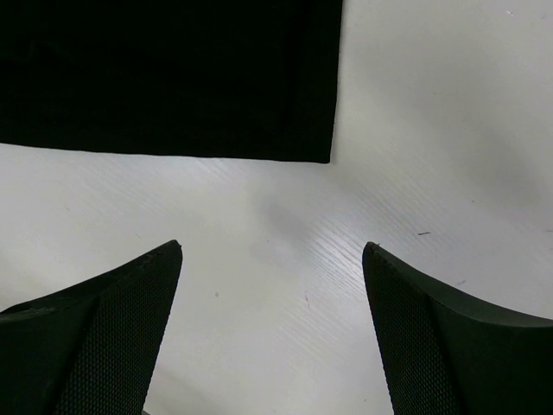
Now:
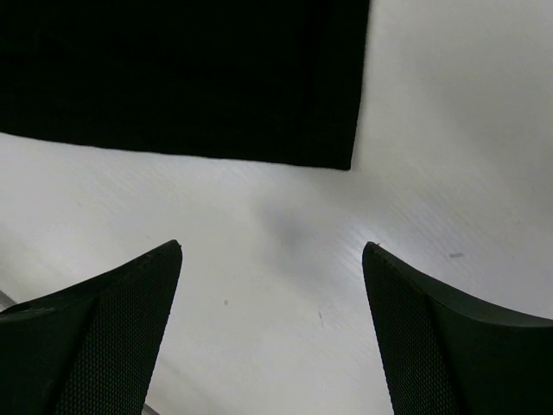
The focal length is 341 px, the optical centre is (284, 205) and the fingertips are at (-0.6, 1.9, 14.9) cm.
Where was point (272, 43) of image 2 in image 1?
[259, 51]
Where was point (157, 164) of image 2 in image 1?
[148, 166]
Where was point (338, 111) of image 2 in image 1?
[318, 111]
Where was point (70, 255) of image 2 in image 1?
[56, 260]
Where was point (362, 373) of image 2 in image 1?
[347, 351]
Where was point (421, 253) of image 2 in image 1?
[393, 234]
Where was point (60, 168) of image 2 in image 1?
[47, 173]
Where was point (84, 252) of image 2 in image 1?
[71, 256]
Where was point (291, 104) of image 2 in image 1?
[277, 105]
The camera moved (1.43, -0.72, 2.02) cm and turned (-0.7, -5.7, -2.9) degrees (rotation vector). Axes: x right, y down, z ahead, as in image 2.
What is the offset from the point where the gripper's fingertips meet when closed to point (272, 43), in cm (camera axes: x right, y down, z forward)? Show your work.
Match in image 1: (259, 51)
Lens distortion: small
Corrected for the turn = (259, 51) rotated by (0.7, 5.7, 2.9) degrees = (301, 46)
Shift in x = 301 - 272 = 29 px
Pixels from centre = 301 - 284 = 17 px
Depth = (focal length · move right - pixels from centre · move ahead) / shift = (341 · 1.43 - 17 · 2.02) / 29 = (487.63 - 34.34) / 29 = 453.29 / 29 = 15.6 cm
Right of the camera = (x - centre x) · depth / focal length = (272 - 284) · 15.6 / 341 = -0.5 cm
Down from the camera = (y - centre y) · depth / focal length = (43 - 205) · 15.6 / 341 = -7.4 cm
Offset = (right, down, depth) - fingertips = (-0.5, -7.4, 15.6) - (-0.6, 1.9, 14.9) = (0.1, -9.3, 0.7) cm
Would closing now pinch that exact spot? no
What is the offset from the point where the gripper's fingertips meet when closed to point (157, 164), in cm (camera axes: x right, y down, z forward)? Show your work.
Match in image 1: (148, 166)
Lens distortion: small
Corrected for the turn = (148, 166) rotated by (0.7, 5.7, 2.9) degrees = (188, 157)
Shift in x = 188 - 157 = 31 px
Pixels from centre = 188 - 284 = -96 px
Depth = (focal length · move right - pixels from centre · move ahead) / shift = (341 · 1.43 - (-96) · 2.02) / 31 = (487.63 - (-193.92)) / 31 = 681.55 / 31 = 22.0 cm
Right of the camera = (x - centre x) · depth / focal length = (157 - 284) · 22.0 / 341 = -8.2 cm
Down from the camera = (y - centre y) · depth / focal length = (164 - 205) · 22.0 / 341 = -2.6 cm
Offset = (right, down, depth) - fingertips = (-8.2, -2.6, 22.0) - (-0.6, 1.9, 14.9) = (-7.6, -4.5, 7.1) cm
Would closing now pinch that exact spot? no
